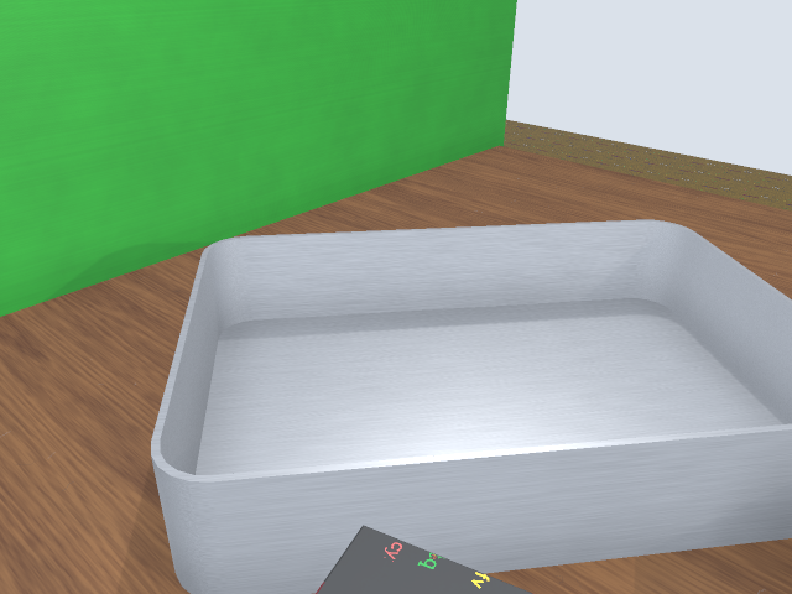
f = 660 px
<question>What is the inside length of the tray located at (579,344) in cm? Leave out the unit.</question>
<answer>36.1</answer>
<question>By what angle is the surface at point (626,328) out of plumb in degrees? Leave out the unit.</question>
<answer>90</answer>
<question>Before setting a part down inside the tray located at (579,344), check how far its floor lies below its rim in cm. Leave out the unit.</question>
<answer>6.9</answer>
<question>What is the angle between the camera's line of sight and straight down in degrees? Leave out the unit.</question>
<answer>62</answer>
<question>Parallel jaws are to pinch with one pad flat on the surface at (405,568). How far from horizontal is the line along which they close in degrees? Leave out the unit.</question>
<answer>90</answer>
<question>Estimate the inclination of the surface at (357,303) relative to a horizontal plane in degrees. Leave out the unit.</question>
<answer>90</answer>
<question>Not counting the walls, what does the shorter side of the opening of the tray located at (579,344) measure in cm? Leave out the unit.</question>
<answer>24.7</answer>
